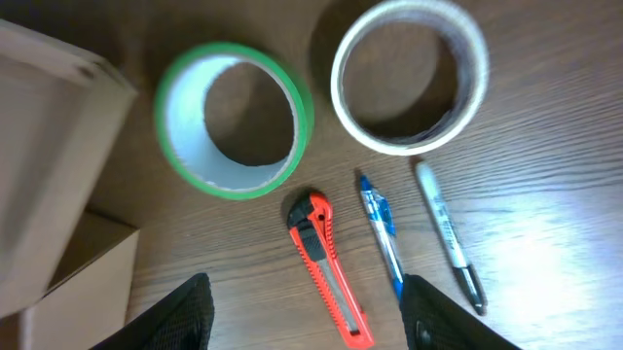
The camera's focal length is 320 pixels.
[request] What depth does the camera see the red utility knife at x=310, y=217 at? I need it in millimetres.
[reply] 237 mm
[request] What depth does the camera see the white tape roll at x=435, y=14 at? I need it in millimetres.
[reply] 181 mm
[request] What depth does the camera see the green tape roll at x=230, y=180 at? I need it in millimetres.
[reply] 205 mm
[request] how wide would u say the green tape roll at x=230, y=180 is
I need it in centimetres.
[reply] 8.9 cm
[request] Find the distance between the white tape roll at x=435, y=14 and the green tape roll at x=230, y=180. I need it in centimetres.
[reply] 15.9 cm
